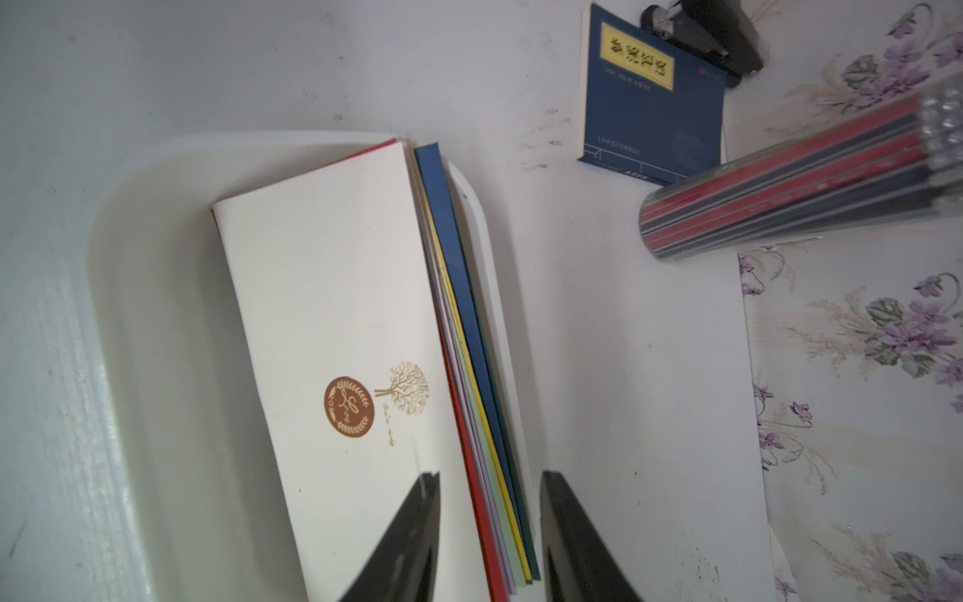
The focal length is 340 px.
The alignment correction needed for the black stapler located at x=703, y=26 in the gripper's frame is 8 inches right and 6 inches up.
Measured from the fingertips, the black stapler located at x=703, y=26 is 17 inches away.
